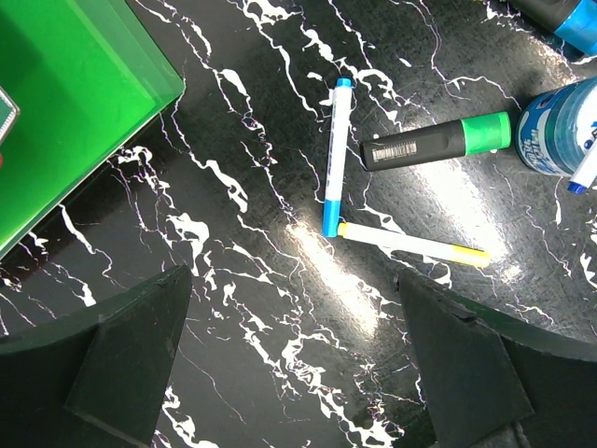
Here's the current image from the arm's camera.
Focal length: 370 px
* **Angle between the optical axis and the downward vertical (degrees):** 12°
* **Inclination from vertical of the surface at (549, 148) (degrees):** 1°
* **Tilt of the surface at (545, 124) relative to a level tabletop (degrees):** 89°
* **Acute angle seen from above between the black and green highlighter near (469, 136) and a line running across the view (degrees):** 11°
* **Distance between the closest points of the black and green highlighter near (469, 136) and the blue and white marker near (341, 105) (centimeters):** 1.1 centimetres
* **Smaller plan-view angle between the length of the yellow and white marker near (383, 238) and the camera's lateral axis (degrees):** 11°
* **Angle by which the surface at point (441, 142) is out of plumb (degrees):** 83°
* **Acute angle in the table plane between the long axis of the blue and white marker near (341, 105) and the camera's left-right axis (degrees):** 86°
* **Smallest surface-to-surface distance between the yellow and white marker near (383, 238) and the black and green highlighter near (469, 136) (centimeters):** 4.4 centimetres
